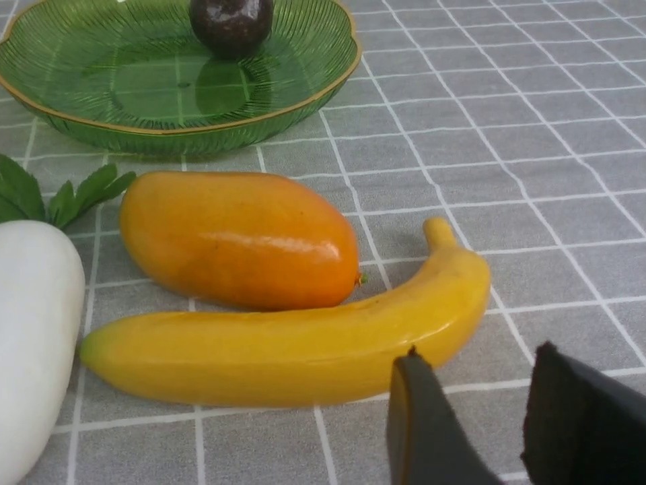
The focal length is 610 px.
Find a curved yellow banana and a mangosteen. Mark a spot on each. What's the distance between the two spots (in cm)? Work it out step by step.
Curved yellow banana: pixel (299, 358), depth ≈ 22.8 cm
Mangosteen: pixel (231, 22), depth ≈ 43.7 cm
Difference in the image plane ≈ 20.6 cm
Depth difference = 43.7 - 22.8 = 20.9 cm
Distance = √(difference in the image plane² + depth difference²) = √(20.6² + 20.9²) = 29.3 cm
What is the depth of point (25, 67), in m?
0.422
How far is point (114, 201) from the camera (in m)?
0.353
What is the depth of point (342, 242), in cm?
26.4
